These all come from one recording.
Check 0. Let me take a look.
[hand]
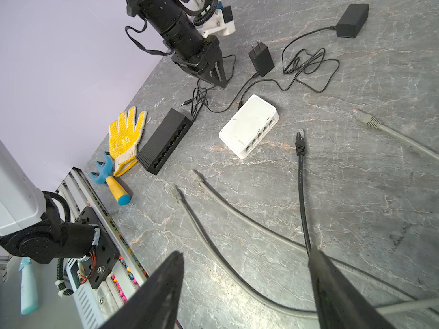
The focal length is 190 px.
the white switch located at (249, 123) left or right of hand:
right
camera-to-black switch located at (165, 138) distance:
42.4 centimeters
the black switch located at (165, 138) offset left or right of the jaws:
left: 17.5 centimeters
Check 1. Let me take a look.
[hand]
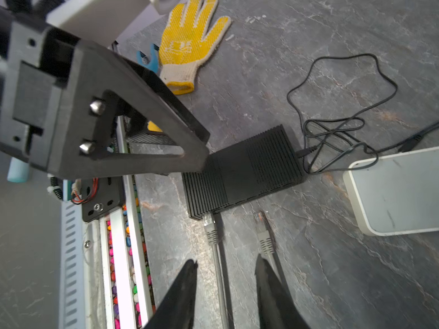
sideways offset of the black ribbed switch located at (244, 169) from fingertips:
right: 2.5 centimeters
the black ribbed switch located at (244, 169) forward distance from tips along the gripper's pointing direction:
13.6 centimeters
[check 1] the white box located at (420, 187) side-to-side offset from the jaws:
right: 18.3 centimeters
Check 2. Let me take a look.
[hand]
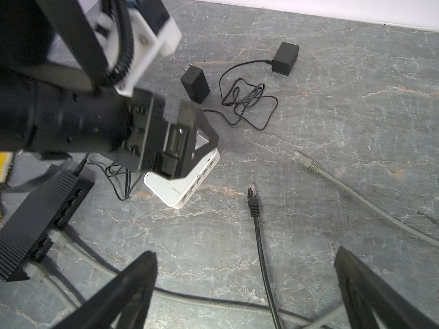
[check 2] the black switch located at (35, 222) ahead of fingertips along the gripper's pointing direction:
14.4 centimeters
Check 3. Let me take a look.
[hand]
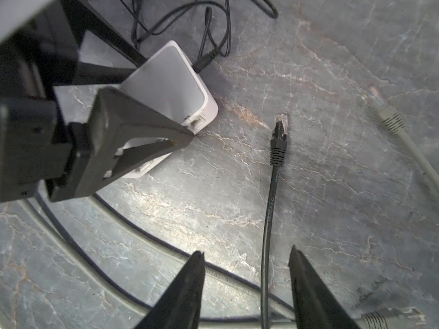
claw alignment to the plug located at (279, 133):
right: 3.1 centimeters and up: 2.5 centimeters
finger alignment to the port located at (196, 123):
left: 3.9 centimeters and up: 3.7 centimeters
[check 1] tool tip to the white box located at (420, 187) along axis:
8.3 centimeters
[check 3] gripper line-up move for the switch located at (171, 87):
left: 5.8 centimeters and up: 6.3 centimeters
